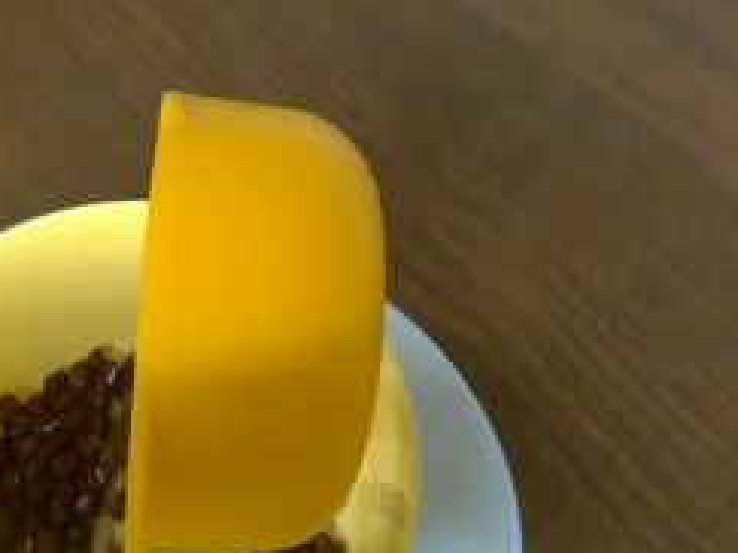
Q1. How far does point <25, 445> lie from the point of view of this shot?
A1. Approx. 22.4 centimetres

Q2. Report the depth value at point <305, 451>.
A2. Approx. 11.7 centimetres

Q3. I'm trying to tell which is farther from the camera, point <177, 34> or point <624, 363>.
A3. Point <177, 34>

